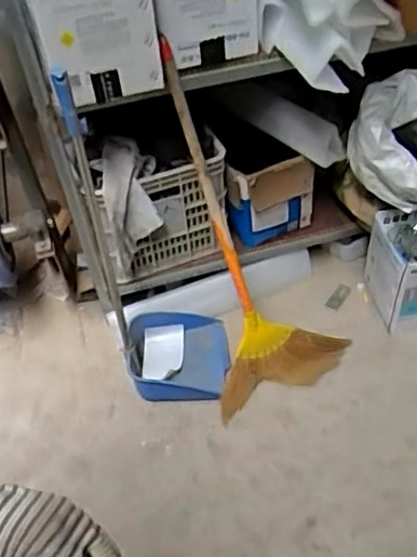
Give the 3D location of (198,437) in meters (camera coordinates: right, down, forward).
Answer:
(-0.023, 0.388, 1.465)

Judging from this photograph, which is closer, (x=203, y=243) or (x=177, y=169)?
(x=177, y=169)

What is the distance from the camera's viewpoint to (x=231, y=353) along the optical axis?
1.76 metres

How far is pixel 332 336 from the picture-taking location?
165.5 cm

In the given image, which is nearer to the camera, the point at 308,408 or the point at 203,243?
the point at 308,408

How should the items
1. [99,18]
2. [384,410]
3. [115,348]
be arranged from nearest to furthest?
[99,18]
[384,410]
[115,348]

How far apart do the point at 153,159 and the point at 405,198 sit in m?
0.63

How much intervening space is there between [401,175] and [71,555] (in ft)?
4.49

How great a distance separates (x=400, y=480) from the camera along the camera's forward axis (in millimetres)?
1332

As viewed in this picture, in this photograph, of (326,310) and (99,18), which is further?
(326,310)

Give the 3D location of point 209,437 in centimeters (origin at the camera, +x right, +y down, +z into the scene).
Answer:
(0.3, 40.2, 151.5)

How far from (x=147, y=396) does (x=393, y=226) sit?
825mm

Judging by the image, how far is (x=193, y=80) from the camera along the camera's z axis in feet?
4.59

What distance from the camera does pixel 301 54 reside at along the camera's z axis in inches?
51.60

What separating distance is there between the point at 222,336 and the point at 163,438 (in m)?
0.38

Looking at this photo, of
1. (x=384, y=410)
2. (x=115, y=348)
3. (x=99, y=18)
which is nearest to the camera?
(x=99, y=18)

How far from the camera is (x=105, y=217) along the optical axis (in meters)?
1.51

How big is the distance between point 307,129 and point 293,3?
328 mm

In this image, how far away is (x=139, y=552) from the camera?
1253 millimetres

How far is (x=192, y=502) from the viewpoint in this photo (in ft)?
4.48

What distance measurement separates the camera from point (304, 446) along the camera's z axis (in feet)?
4.82

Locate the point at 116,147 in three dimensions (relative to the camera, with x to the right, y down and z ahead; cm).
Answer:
(-20.7, -29.0, 148.0)

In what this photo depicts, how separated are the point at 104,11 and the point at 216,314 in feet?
2.72
